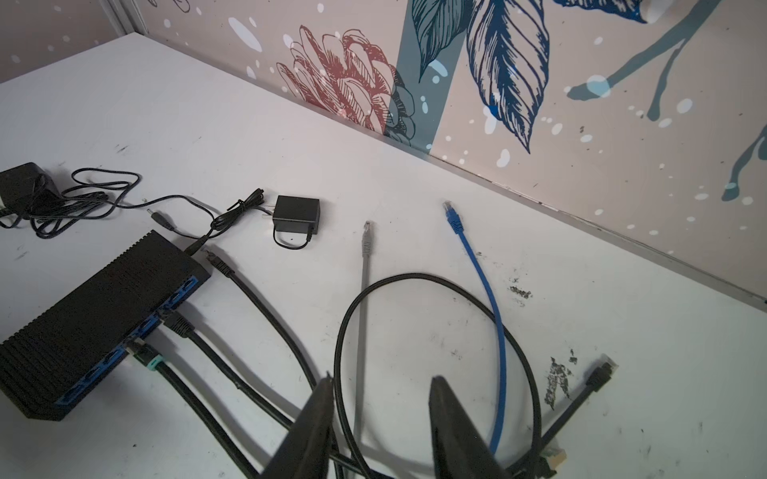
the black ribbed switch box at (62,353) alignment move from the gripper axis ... 24.9 centimetres to the left / 8.5 centimetres down
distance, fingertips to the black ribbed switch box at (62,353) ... 27.8 centimetres
